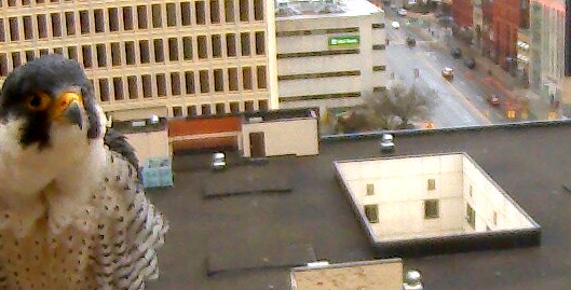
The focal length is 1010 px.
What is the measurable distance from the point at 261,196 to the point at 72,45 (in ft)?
51.2

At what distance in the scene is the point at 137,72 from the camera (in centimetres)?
2434

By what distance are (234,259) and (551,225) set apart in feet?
8.37

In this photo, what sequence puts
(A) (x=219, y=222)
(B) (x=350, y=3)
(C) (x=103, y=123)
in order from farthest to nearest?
(B) (x=350, y=3)
(A) (x=219, y=222)
(C) (x=103, y=123)

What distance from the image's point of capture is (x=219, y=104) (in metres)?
24.2

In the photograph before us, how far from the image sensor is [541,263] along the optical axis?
7229mm

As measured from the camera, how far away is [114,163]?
81.5 inches

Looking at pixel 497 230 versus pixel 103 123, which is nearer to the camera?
pixel 103 123

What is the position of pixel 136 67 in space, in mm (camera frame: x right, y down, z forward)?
(-3454, -1815, 24249)

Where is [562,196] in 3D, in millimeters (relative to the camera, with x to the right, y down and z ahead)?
(2469, 461, 8853)

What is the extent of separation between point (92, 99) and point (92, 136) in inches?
2.7

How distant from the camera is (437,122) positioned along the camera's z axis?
2324 centimetres

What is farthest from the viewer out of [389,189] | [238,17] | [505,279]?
[238,17]

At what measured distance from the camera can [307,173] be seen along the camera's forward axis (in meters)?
10.4

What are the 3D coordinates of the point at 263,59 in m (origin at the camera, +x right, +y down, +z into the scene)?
(-0.49, -2.02, 24.23)

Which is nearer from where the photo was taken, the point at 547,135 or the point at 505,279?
the point at 505,279

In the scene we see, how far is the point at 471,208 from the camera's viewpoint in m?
10.1

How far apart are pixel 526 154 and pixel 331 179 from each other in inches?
81.5

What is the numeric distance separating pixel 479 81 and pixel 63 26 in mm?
11469

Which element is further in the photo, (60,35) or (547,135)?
(60,35)

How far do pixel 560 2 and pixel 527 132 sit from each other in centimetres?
1532

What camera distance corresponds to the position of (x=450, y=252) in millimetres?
7598

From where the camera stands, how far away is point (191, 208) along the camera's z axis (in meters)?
9.22
